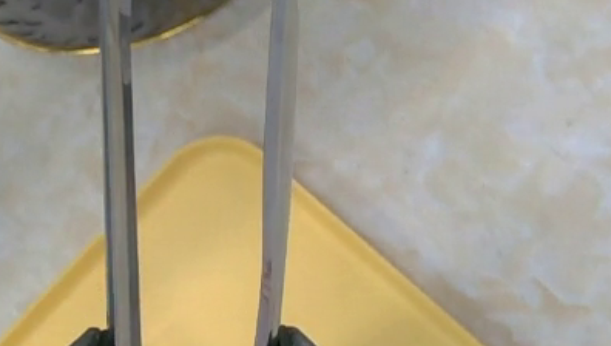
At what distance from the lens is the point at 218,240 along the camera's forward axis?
13.42 inches

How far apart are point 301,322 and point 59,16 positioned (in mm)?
213

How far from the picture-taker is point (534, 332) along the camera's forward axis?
32.1 cm

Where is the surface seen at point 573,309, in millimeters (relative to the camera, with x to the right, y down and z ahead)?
(123, 64, 323)

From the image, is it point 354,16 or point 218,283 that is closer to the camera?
point 218,283

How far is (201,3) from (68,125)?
0.100m

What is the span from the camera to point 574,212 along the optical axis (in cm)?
33.6

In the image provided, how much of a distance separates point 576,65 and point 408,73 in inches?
3.17

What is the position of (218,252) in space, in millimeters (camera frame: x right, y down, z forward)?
(-45, 41, 339)

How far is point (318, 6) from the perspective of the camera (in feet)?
1.240

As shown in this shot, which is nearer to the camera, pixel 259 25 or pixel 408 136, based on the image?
pixel 408 136

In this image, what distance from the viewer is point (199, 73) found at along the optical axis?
373mm

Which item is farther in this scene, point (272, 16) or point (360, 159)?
point (272, 16)

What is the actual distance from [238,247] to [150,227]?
4.9 cm

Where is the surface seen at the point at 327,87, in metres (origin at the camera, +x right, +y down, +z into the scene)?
(0.010, -0.044, 0.364)

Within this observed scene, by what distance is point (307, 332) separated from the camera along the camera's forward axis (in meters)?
0.324

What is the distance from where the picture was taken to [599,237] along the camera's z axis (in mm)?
332

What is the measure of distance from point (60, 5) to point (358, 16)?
0.164 m

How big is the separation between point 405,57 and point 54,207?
20.5cm

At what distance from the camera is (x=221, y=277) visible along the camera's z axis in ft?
1.101

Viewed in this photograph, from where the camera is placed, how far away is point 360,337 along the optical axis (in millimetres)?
322
